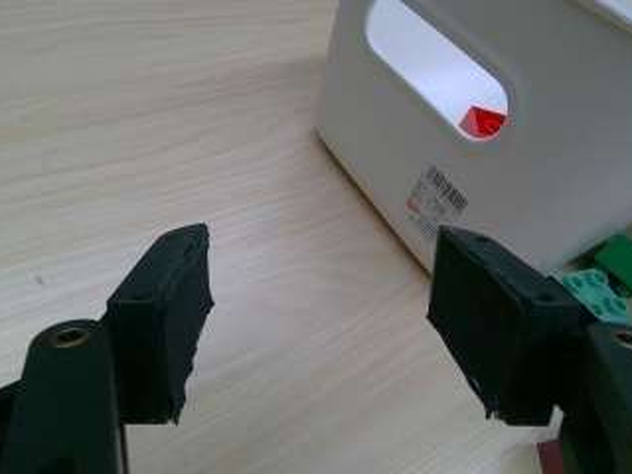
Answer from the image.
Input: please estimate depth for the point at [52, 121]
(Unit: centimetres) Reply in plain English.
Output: 25.0 centimetres, roughly.
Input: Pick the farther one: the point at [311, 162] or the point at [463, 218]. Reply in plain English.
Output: The point at [311, 162] is the farther one.
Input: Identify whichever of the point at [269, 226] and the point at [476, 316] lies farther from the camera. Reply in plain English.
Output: Probably the point at [269, 226].
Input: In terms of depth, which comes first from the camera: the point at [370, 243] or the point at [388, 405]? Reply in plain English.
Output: The point at [388, 405], by the look of it.
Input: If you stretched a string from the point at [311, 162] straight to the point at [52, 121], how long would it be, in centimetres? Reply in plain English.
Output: It's about 16.1 centimetres.
